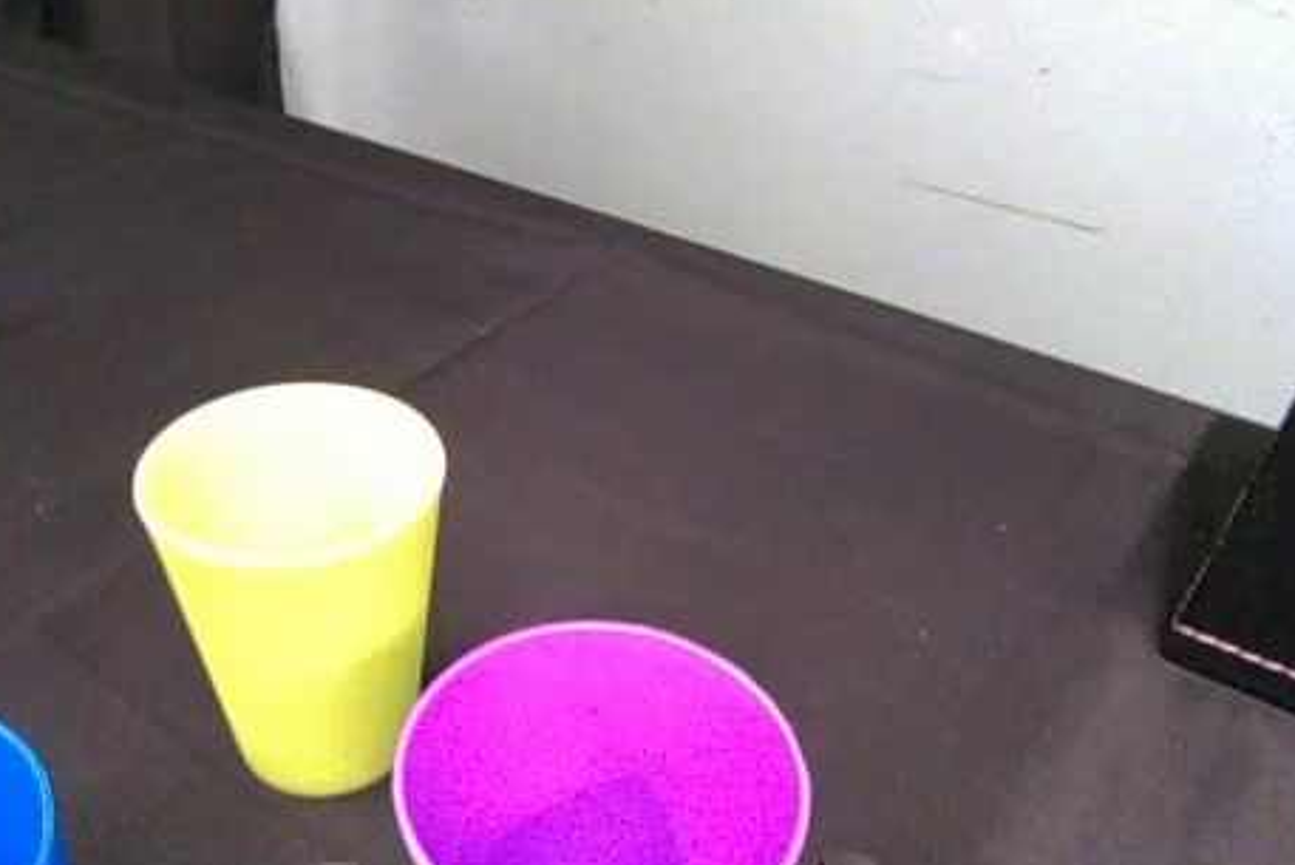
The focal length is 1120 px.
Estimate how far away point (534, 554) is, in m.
0.340
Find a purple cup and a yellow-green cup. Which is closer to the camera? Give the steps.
Purple cup: pixel (599, 784), depth ≈ 21.7 cm
Yellow-green cup: pixel (290, 494), depth ≈ 26.5 cm
Compare the depths: 21.7 < 26.5
Closer to the camera: purple cup
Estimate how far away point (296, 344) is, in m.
0.437
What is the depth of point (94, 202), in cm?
54.0
